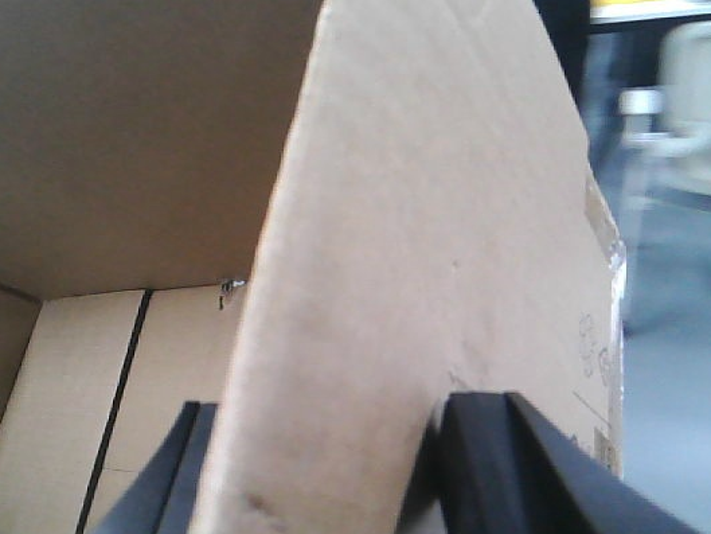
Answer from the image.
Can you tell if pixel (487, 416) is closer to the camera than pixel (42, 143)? yes
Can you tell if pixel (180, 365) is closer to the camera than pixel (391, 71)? no
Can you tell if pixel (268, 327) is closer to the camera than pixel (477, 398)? yes
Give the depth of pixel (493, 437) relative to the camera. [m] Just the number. 0.094
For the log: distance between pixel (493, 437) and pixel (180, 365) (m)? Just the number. 0.328
